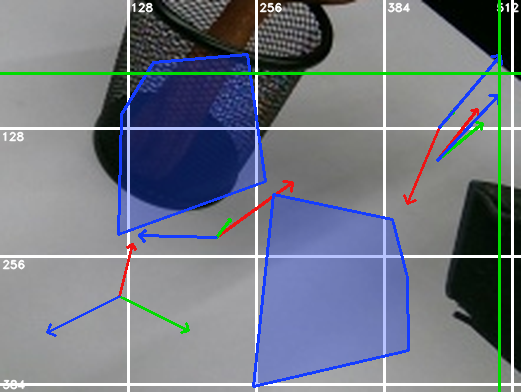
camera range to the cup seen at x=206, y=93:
8.1 inches.
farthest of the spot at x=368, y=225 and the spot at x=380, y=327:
The spot at x=368, y=225.
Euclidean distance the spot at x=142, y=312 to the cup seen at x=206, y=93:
3.8 inches.
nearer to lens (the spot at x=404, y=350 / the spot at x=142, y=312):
The spot at x=142, y=312.
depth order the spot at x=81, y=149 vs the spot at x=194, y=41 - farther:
The spot at x=81, y=149.
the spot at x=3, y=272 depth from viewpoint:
7.7 inches.
